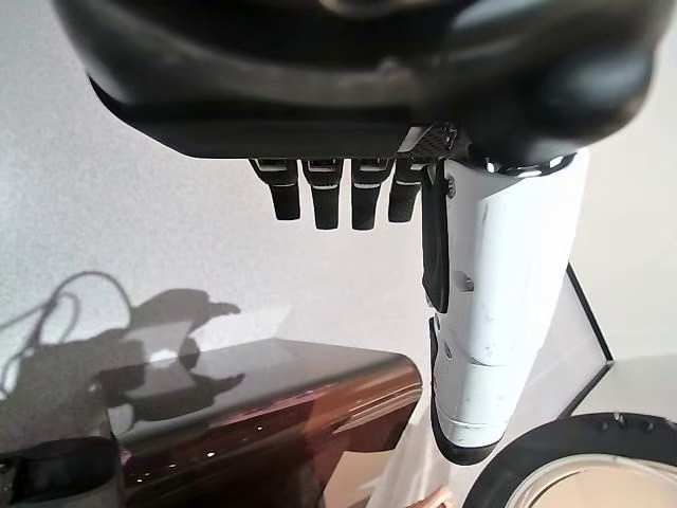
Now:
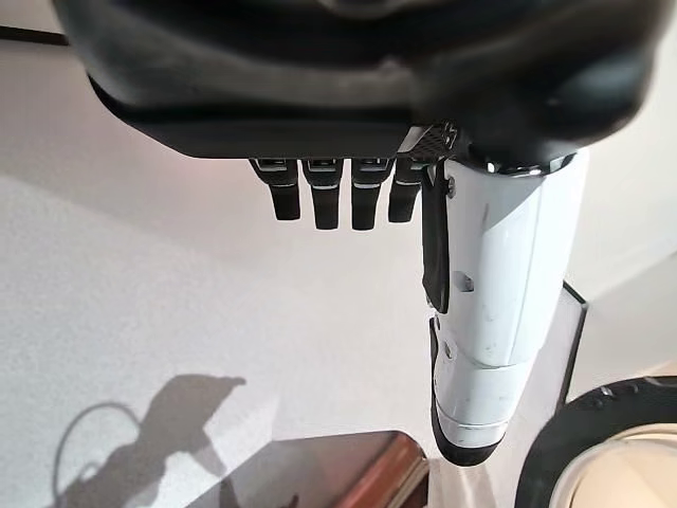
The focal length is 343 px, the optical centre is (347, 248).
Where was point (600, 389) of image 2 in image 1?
[612, 414]
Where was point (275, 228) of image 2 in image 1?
hidden
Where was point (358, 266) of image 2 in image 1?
[405, 225]
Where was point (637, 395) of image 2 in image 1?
[648, 432]
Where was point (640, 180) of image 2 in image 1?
out of view
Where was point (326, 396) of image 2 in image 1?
[333, 324]
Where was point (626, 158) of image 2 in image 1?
out of view
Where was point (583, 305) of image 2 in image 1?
[607, 360]
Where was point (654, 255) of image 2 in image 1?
out of view
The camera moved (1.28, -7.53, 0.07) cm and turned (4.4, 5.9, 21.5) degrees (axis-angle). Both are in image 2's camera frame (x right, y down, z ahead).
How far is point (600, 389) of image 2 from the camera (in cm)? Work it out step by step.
Same point in image 1: (612, 414)
Lens distortion: small
Corrected for the turn = (612, 414) rotated by (-4.4, -5.9, -21.5) degrees = (610, 334)
Shift in y = 334 - 389 = -55 px
Pixels from centre = 334 - 248 = 86 px
Depth = (focal length * move down - pixels from centre * move ahead) / shift = (343 * (-7.53) - 86 * 0.07) / (-55) = (-2582.79 - 6.02) / (-55) = -2588.81 / (-55) = 47.1 cm
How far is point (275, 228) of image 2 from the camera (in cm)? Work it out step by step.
Same point in image 1: hidden, so can't triangulate
Depth: about 86.8 cm
